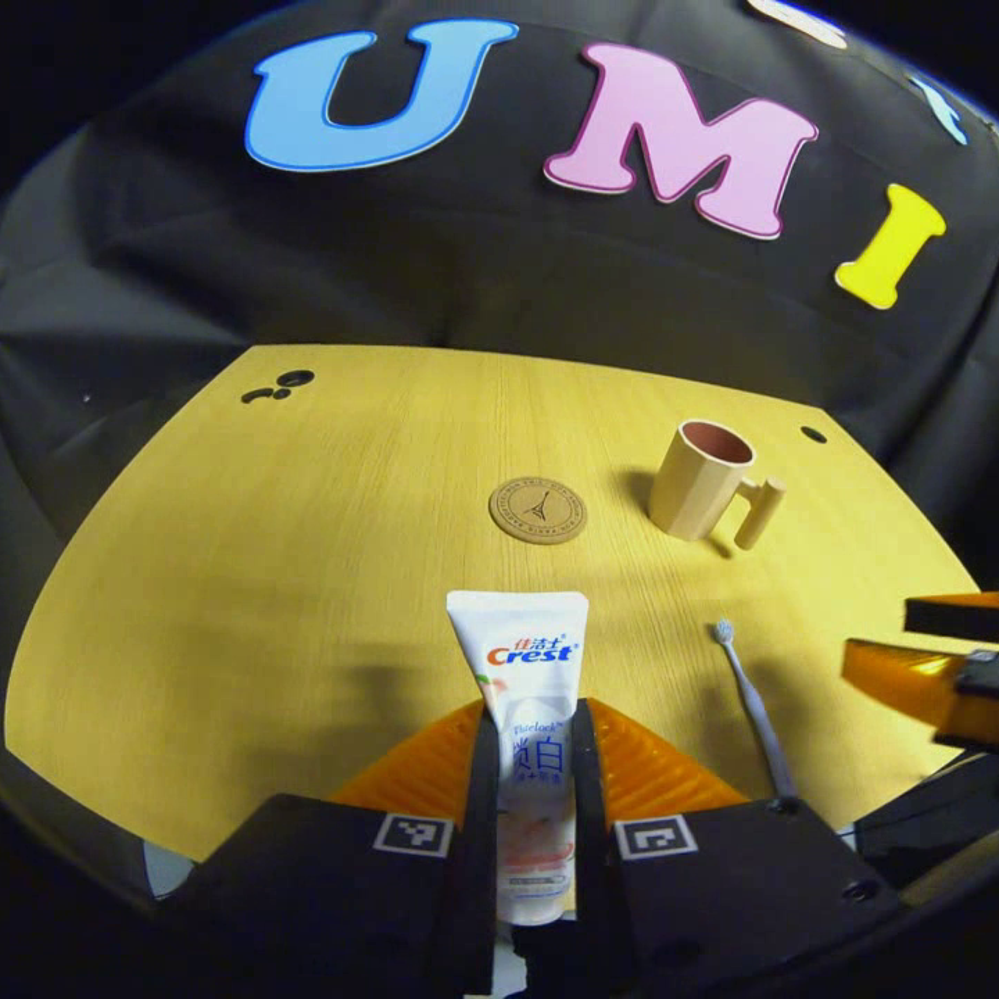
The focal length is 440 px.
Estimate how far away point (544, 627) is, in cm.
11.5
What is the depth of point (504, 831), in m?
0.10
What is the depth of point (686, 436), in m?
0.41
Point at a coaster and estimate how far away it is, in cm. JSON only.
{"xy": [539, 508], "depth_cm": 42.3}
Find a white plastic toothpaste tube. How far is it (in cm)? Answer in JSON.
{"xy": [521, 629], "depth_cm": 11.4}
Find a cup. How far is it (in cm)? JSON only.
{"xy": [699, 480], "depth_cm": 37.8}
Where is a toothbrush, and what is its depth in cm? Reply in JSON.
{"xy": [724, 629], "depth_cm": 34.2}
